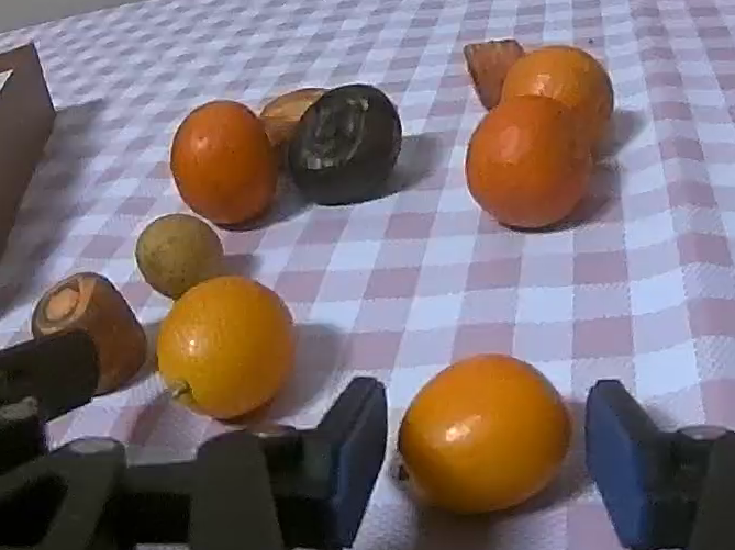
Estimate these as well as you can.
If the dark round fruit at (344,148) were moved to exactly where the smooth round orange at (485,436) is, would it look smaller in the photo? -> no
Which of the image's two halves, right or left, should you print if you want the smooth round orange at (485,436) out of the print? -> left
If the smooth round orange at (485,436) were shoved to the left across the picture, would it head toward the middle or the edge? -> the middle
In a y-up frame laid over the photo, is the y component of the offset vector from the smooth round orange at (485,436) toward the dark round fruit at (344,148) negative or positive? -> positive
